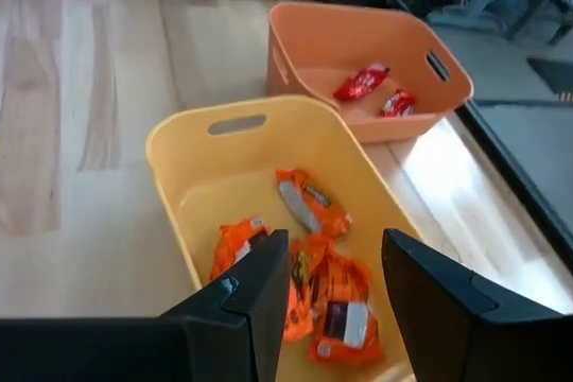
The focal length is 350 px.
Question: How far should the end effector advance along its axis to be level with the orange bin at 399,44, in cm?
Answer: approximately 36.9 cm

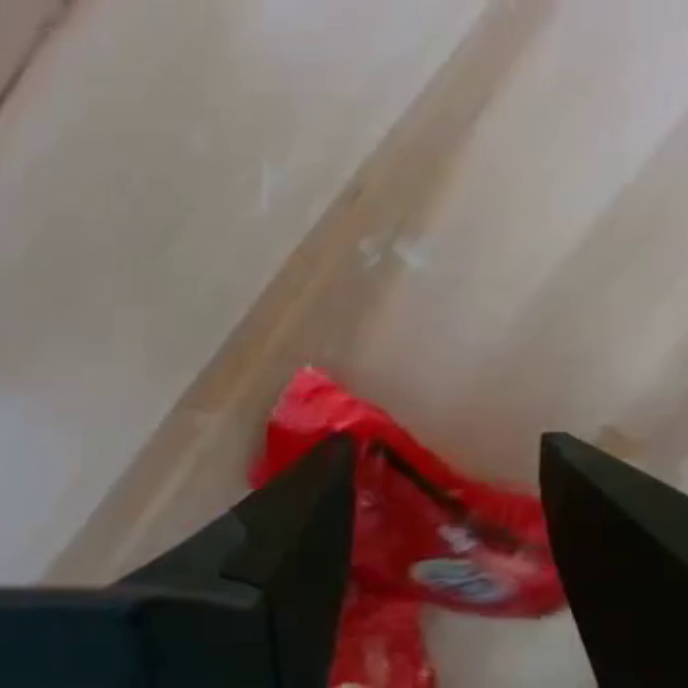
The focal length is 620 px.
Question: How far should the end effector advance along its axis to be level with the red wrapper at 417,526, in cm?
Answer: approximately 0.8 cm

